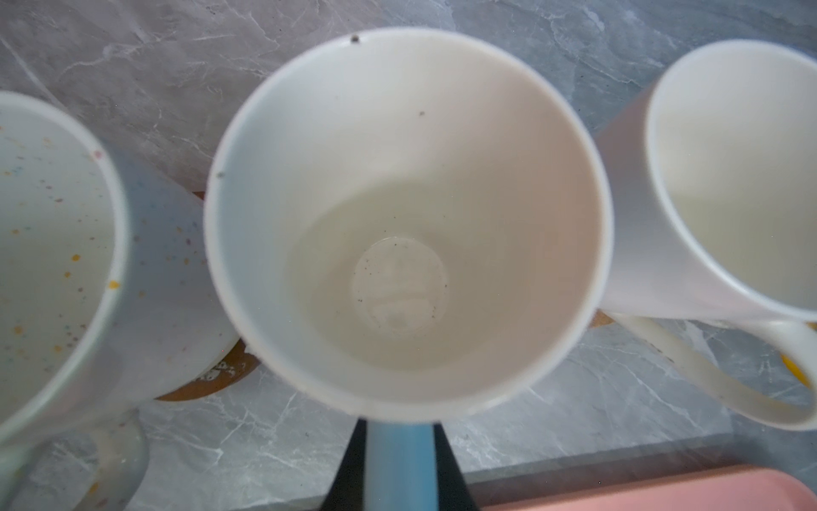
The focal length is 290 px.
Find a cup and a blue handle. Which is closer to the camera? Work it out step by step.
Cup: at (707, 150), depth ≈ 11.5 cm
Blue handle: at (401, 460), depth ≈ 6.5 cm
Comparison: 6.5 < 11.5
Answer: blue handle
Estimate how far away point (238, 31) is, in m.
0.213
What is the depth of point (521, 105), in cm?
7.0
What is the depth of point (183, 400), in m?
0.160
